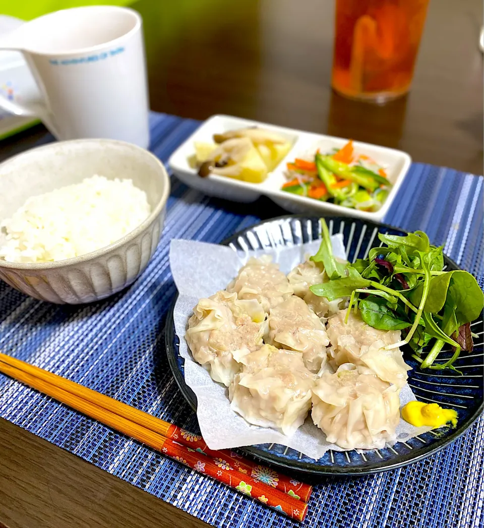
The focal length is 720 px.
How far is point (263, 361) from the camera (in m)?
0.452
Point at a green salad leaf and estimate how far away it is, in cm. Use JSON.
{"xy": [328, 256], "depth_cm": 50.2}
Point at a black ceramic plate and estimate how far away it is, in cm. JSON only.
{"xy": [418, 379], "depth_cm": 46.1}
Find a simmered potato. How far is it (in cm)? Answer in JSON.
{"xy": [273, 154], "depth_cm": 62.2}
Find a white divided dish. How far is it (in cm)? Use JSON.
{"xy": [278, 176], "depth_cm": 60.7}
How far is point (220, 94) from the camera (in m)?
0.769
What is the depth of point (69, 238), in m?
0.500
